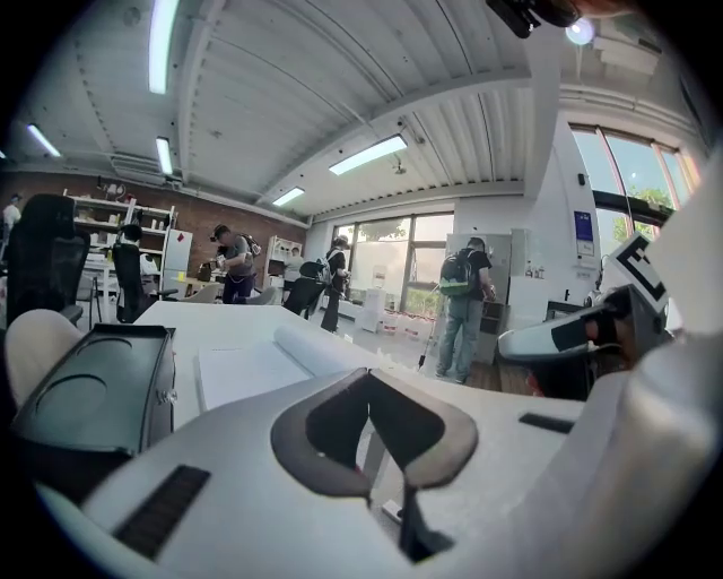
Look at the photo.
Looking at this photo, what's the depth of the book at (267, 362) (cm)?
Answer: about 29 centimetres
Not the pixel distance, the real one: how far is the book at (267, 362) from the surface at (368, 225) (cm)?
Answer: about 427 centimetres
please estimate depth for the surface at (427, 309)
In cm, please.
Answer: about 321 centimetres
Tell me the distance from the viewpoint to the surface at (368, 225). In cm, please.
Answer: about 420 centimetres
